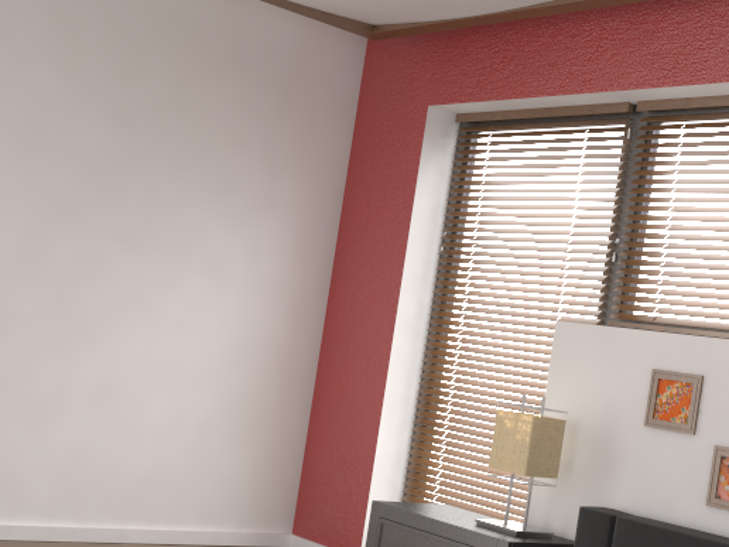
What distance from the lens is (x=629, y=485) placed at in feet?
14.5

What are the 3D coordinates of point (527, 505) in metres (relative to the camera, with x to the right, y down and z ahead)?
(0.58, 0.82, 4.46)

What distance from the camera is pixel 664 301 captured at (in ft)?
15.6

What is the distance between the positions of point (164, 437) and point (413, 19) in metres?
2.08

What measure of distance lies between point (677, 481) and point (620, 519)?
0.25 metres

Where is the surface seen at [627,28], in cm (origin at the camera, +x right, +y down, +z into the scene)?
(100, -93, 487)

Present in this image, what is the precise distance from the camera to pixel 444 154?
5734mm

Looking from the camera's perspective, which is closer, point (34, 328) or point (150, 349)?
point (34, 328)

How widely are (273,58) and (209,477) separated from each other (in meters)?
1.92

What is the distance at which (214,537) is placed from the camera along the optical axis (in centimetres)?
560

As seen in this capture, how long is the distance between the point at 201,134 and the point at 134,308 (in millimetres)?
820

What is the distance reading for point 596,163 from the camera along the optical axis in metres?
5.12

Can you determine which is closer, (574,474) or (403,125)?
(574,474)

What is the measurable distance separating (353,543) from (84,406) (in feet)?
4.47

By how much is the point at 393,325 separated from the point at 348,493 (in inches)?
31.2

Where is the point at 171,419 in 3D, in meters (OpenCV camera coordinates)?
(-0.85, 0.64, 5.45)

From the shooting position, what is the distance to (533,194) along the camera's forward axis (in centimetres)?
542

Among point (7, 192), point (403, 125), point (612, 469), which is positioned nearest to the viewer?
point (612, 469)

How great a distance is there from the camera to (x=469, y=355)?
216 inches

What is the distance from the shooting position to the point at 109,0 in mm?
5150

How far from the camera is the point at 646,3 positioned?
4.82 meters

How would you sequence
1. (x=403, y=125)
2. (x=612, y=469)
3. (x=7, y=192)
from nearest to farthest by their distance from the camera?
(x=612, y=469)
(x=7, y=192)
(x=403, y=125)

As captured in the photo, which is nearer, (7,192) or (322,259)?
(7,192)
